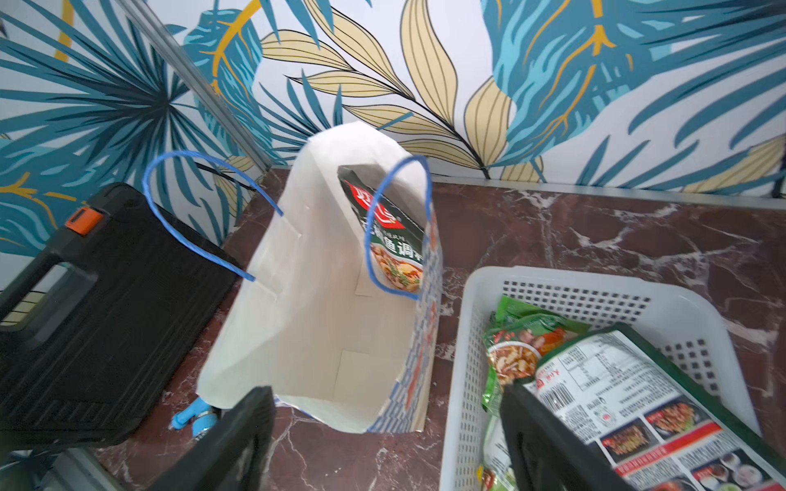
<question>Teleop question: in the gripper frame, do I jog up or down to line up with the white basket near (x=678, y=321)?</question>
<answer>down</answer>
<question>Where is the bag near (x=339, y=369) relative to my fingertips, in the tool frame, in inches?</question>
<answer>left by 3.2 in / down by 12.0 in / forward by 10.5 in</answer>
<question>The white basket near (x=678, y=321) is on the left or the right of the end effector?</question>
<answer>right</answer>
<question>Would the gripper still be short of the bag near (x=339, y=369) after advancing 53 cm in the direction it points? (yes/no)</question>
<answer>no</answer>
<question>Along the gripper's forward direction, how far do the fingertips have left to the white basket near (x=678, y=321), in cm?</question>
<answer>about 18.7 cm</answer>
